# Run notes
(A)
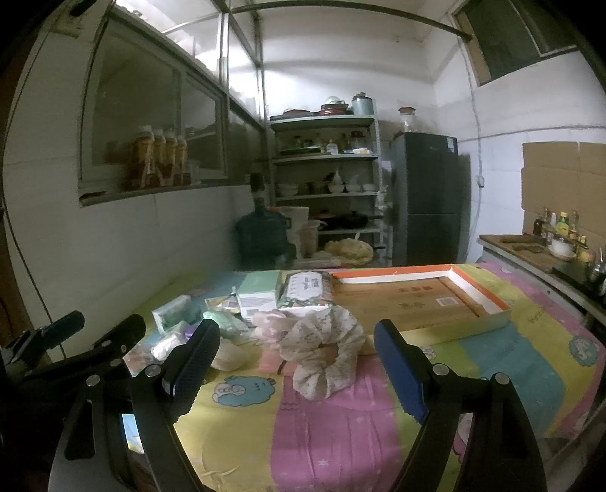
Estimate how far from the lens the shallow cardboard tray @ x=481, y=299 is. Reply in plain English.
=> Measured from the camera, the shallow cardboard tray @ x=481, y=299 is 0.34 m away.
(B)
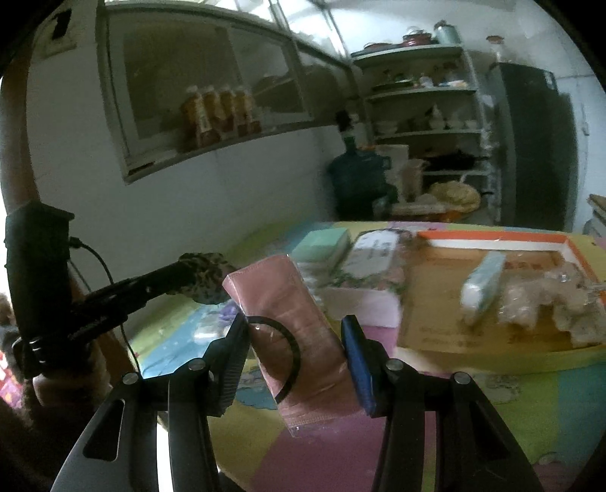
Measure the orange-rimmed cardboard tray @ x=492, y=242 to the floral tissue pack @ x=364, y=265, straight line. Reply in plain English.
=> The distance from the orange-rimmed cardboard tray @ x=492, y=242 to the floral tissue pack @ x=364, y=265 is 0.23 m.
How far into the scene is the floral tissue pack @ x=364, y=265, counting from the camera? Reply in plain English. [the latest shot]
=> In camera coordinates, the floral tissue pack @ x=364, y=265 has a depth of 0.25 m.
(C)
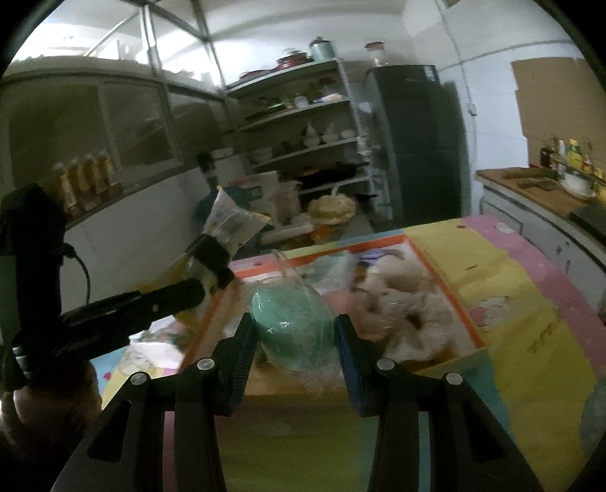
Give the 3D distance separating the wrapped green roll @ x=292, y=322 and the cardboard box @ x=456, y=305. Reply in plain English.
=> distance from the wrapped green roll @ x=292, y=322 to the cardboard box @ x=456, y=305 is roughly 0.19 m
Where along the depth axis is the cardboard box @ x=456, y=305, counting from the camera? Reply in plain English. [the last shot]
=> From the lens, the cardboard box @ x=456, y=305 is about 0.19 m away.
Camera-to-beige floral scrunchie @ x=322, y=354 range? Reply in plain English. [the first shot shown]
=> The beige floral scrunchie @ x=322, y=354 sits 0.24 m from the camera.
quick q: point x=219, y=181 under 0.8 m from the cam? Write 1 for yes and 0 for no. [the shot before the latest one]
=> 1
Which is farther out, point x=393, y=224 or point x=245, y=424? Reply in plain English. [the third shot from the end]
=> Of point x=393, y=224 and point x=245, y=424, the one farther from the camera is point x=393, y=224.
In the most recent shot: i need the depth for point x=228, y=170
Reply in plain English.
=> Point x=228, y=170 has a depth from the camera of 1.54 m.
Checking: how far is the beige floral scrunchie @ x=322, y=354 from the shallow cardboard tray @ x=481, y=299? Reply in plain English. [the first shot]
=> The vector from the beige floral scrunchie @ x=322, y=354 to the shallow cardboard tray @ x=481, y=299 has a length of 0.34 m.
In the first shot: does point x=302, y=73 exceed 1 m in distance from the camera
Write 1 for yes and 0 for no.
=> 1
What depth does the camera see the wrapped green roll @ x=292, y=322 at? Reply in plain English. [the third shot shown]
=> From where the picture was taken, the wrapped green roll @ x=292, y=322 is about 0.10 m away.
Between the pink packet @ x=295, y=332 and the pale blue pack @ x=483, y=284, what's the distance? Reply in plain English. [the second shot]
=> The segment joining the pink packet @ x=295, y=332 and the pale blue pack @ x=483, y=284 has a length of 0.19 m.
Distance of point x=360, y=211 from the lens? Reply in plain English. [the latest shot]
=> Measured from the camera, point x=360, y=211 is 1.35 m away.
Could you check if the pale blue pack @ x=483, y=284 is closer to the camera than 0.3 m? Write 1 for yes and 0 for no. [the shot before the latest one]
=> 1
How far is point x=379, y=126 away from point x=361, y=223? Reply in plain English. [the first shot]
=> The distance of point x=379, y=126 from point x=361, y=223 is about 1.11 m.
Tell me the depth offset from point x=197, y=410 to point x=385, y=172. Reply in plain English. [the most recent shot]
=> From the viewpoint, point x=385, y=172 is farther than point x=197, y=410 by approximately 1.89 m.
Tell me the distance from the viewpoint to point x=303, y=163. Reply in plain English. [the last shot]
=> Point x=303, y=163 is at a depth of 2.05 m.
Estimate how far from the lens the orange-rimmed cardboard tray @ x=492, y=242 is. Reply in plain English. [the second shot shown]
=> The orange-rimmed cardboard tray @ x=492, y=242 sits 0.27 m from the camera.
